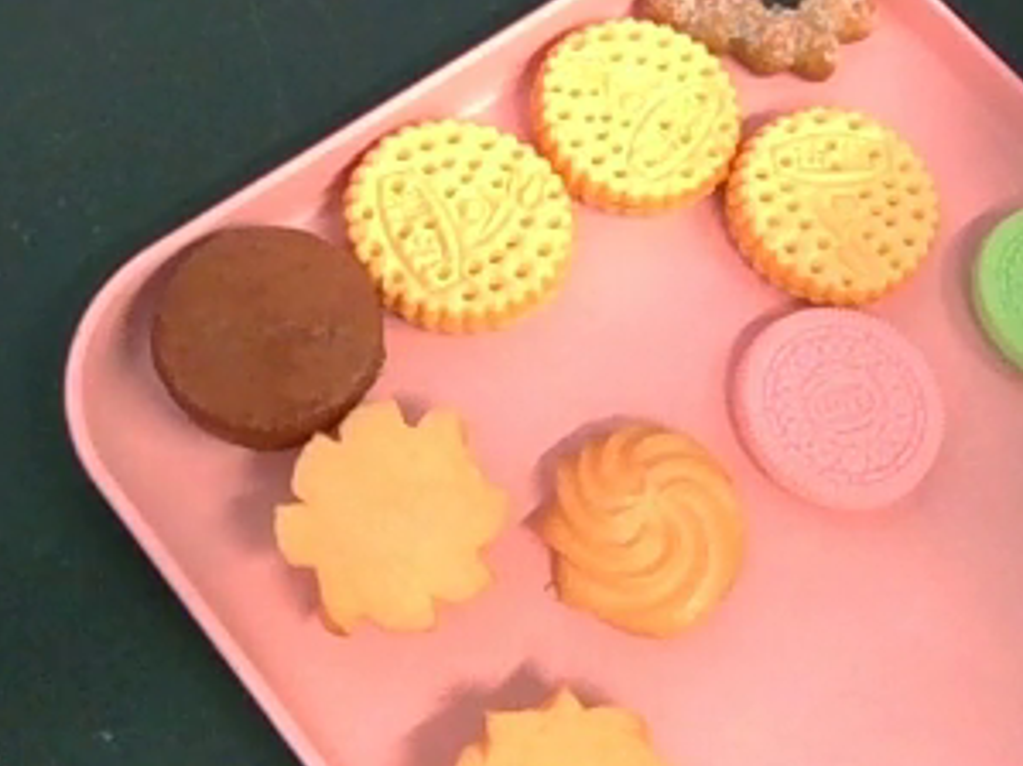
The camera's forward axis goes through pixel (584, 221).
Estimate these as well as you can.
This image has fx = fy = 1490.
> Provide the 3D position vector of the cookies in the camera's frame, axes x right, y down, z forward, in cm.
(1.1, 5.9, 28.3)
